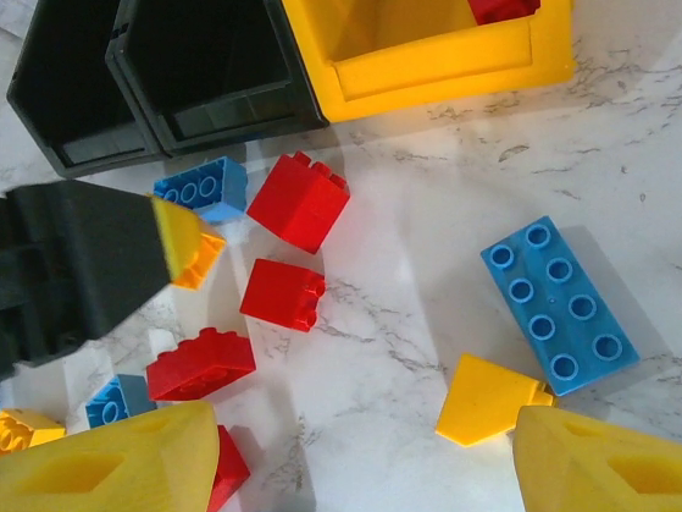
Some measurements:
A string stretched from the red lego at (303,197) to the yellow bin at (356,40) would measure 96 mm.
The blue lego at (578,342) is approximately 30 mm in width.
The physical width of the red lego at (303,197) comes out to 42 mm.
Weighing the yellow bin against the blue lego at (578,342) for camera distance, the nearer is the blue lego.
